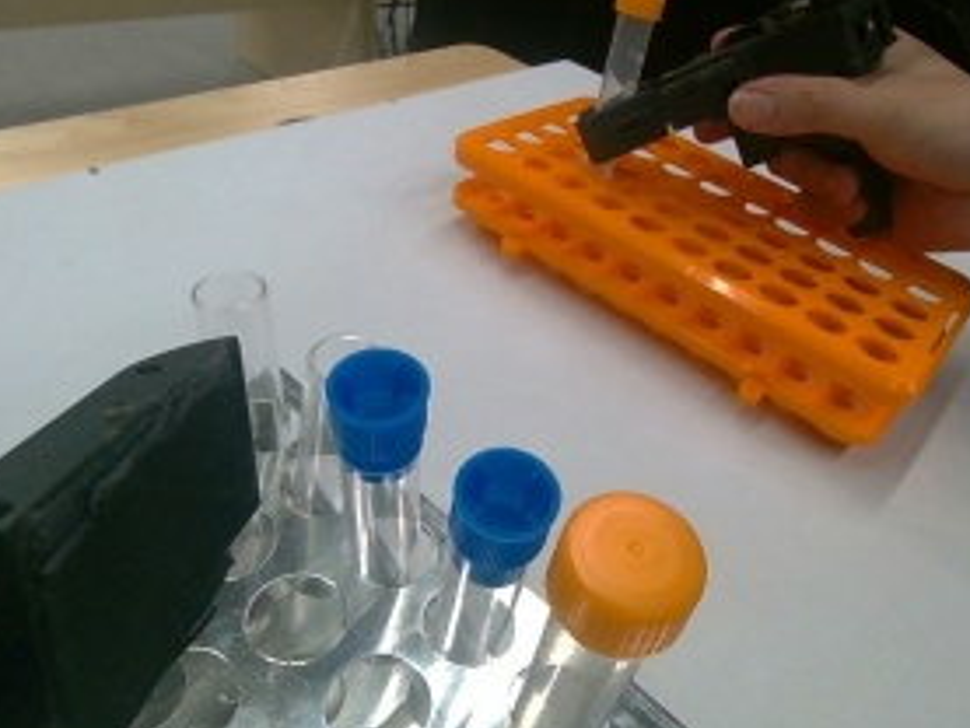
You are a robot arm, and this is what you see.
To place the blue-capped tube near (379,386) at the orange cap near (625,572), the robot would have to move it horizontally to the right in the image.
If the orange cap near (625,572) were picked up and set down at the orange rack near (821,313), it would have traveled across the image to the right.
Judged by distance to the camera, the blue-capped tube versus the orange rack near (821,313) is closer.
For the orange cap near (625,572) versus the orange rack near (821,313) in the camera frame, the vertical direction is down.
In this shot, the vertical image direction of the orange cap near (625,572) with respect to the blue-capped tube is down.
the depth move for the orange cap near (625,572) to reach the orange rack near (821,313), relative to the camera, is farther
